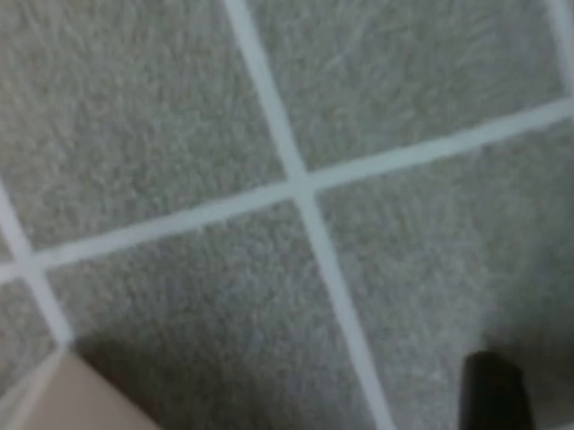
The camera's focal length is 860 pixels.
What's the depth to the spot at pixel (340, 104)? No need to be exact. 0.12 m
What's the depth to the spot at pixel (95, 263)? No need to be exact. 0.13 m
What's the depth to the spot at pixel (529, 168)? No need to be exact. 0.12 m
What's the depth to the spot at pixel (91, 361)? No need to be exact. 0.14 m
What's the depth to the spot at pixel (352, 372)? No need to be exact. 0.14 m
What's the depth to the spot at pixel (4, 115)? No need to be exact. 0.13 m
